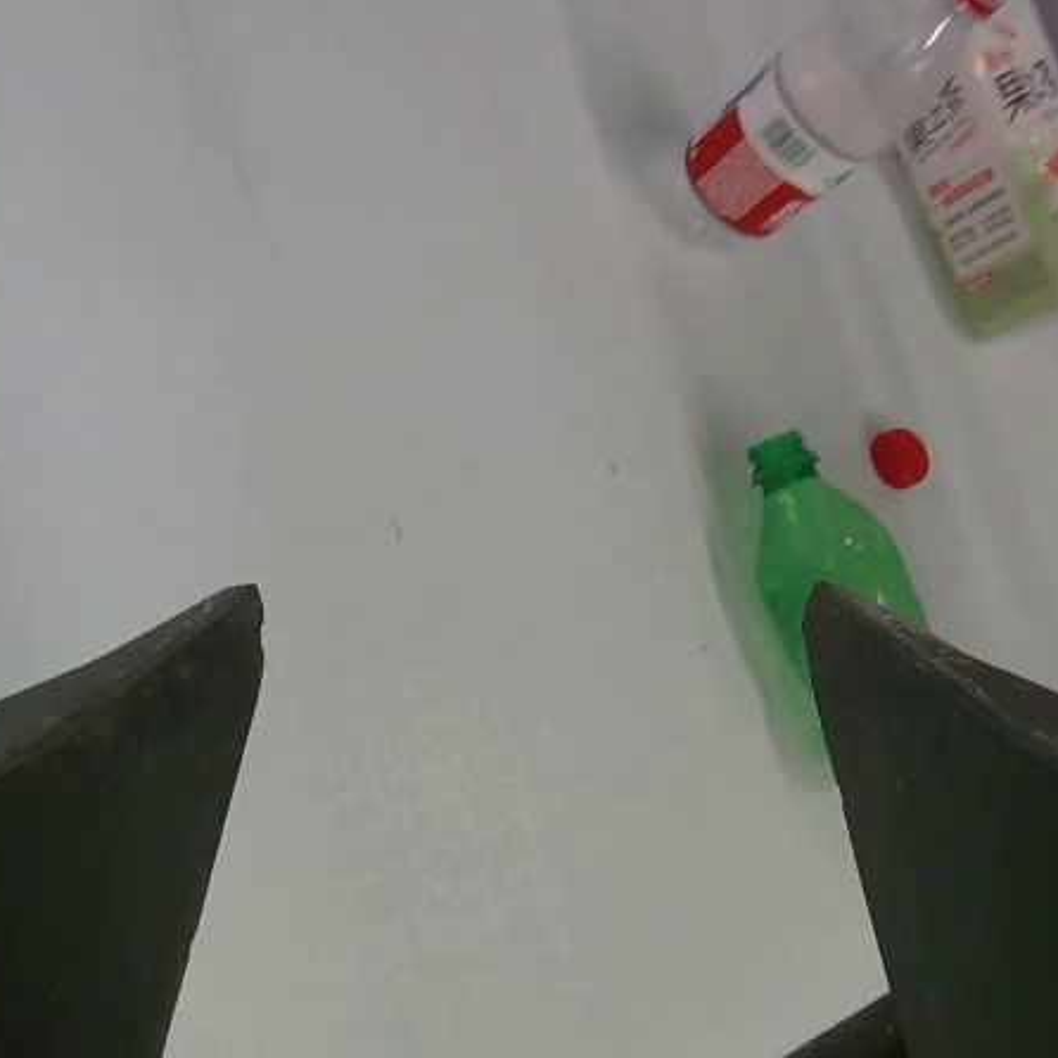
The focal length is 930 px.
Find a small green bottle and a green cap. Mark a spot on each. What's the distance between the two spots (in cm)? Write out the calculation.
Small green bottle: at (824, 534), depth ≈ 39.6 cm
Green cap: at (781, 459), depth ≈ 40.8 cm
Offset across the image ≈ 3.6 cm
Depth offset = 40.8 - 39.6 = 1.2 cm
Total distance = √(offset across the image² + depth offset²) = √(3.6² + 1.2²) = 3.8 cm
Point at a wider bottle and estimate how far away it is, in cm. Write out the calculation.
Location: (871, 62)
Edges: (805, 33), (899, 127)
Size in pixels = √((899 - 805)² + (127 - 33)²) = 133 px
Actual size ≈ 5.6 cm
Depth = focal length · actual size / size in pixels = 930 · 5.6 / 133 = 39.2 cm
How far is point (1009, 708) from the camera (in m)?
0.095
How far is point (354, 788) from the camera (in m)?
0.315
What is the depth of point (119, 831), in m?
0.100
